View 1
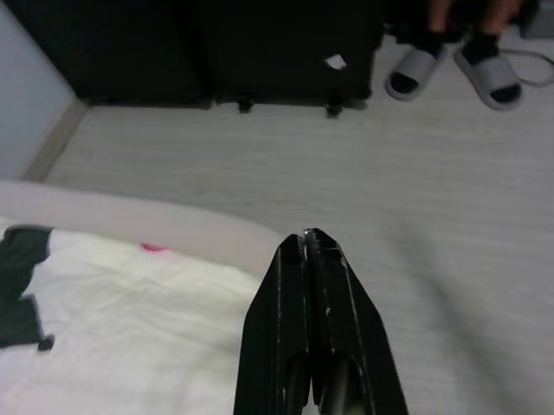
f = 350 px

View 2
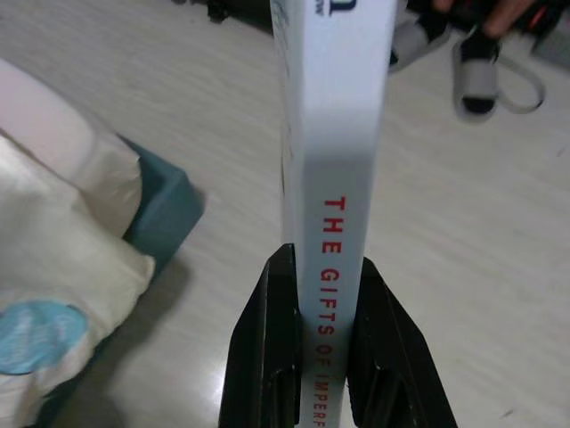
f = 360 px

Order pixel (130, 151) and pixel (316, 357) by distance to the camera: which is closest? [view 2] pixel (316, 357)
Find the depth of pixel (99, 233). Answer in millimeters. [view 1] 405
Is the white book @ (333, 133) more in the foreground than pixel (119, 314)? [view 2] yes
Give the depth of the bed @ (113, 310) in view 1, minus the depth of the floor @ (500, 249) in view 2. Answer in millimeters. -453
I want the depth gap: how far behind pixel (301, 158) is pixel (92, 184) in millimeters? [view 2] 335
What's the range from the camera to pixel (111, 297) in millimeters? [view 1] 347
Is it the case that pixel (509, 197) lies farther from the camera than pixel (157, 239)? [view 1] yes
